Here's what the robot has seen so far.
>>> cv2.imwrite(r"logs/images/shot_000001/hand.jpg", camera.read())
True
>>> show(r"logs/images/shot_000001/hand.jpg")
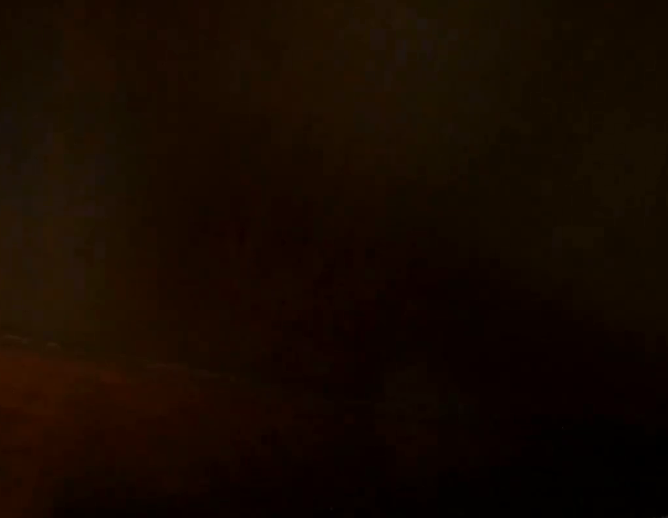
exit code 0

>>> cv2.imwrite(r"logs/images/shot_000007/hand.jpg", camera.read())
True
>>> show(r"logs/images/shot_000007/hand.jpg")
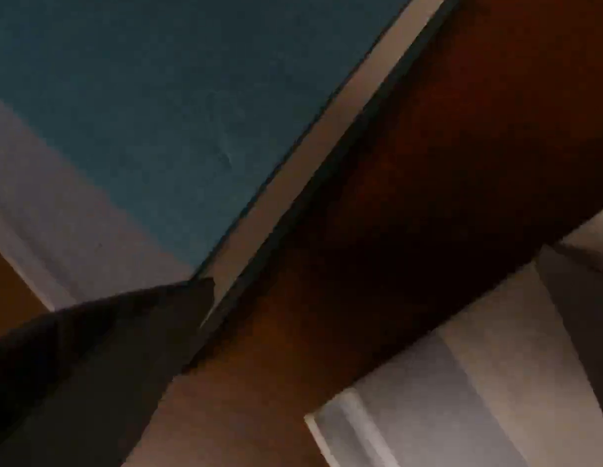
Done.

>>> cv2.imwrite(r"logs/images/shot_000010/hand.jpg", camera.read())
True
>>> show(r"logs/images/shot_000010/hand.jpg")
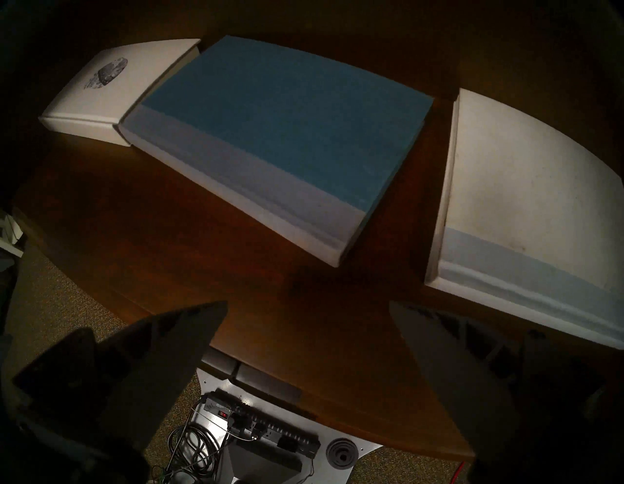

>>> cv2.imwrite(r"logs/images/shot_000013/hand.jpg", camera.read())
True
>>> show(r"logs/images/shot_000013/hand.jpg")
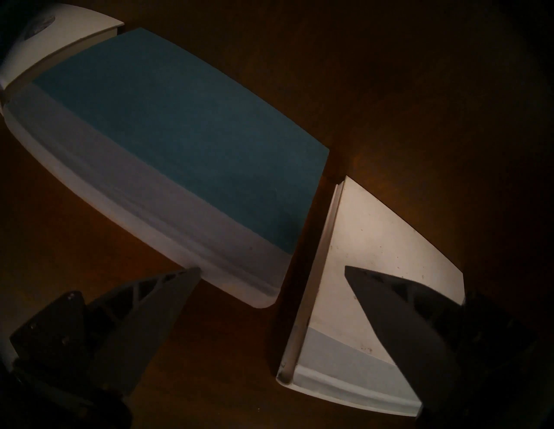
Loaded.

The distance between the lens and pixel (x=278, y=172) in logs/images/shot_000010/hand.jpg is 15.9 cm.
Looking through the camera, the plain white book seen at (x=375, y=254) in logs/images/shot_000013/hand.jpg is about 18.8 cm away.
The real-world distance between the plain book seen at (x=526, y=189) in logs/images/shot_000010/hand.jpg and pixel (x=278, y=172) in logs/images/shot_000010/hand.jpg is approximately 18.8 cm.
